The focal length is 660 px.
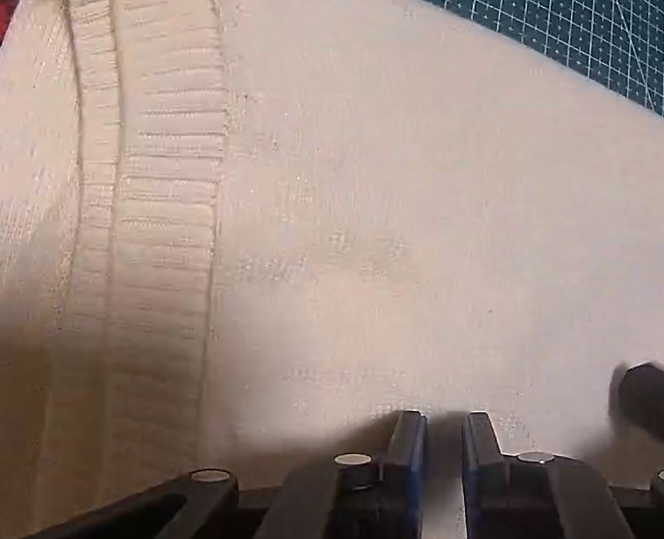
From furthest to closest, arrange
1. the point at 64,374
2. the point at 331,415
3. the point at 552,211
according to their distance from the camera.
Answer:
the point at 552,211 → the point at 331,415 → the point at 64,374

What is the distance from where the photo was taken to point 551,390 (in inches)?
6.91

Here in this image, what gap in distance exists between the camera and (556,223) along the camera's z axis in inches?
7.08

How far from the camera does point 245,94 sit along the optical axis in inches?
5.90

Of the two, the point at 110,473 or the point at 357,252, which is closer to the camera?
the point at 110,473

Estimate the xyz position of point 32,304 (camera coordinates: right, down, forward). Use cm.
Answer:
(-6.8, 0.7, 13.6)

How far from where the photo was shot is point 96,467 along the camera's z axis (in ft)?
0.44

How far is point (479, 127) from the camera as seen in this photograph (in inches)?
6.82

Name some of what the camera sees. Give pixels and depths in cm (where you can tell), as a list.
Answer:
- cream knit sweater (446, 212): 16.8 cm
- ribbed band (158, 159)

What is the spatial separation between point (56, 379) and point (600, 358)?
0.15 m

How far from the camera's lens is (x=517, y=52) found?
0.18m

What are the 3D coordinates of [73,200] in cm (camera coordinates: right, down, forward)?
(-5.9, -1.6, 14.0)

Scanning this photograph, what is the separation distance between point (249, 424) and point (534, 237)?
0.09m

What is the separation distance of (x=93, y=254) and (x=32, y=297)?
0.058 feet

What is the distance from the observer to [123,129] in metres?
0.14

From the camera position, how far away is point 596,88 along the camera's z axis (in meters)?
0.19

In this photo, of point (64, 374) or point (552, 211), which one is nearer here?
point (64, 374)

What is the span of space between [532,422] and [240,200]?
0.327ft
